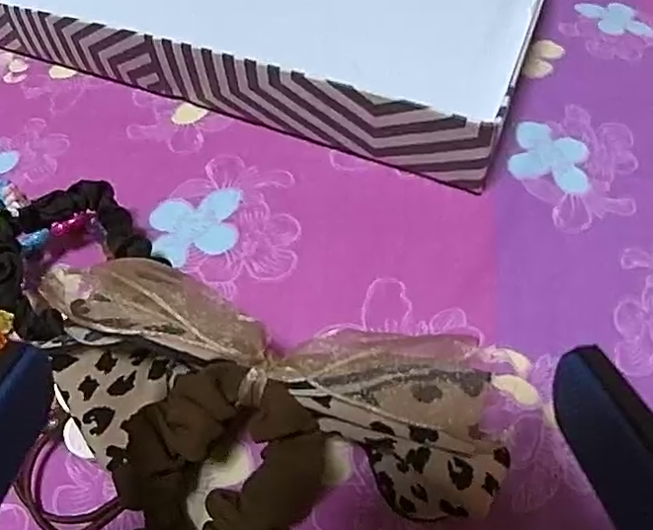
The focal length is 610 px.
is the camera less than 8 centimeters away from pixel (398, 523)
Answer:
no
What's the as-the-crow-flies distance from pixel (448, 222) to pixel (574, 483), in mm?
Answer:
~103 millimeters
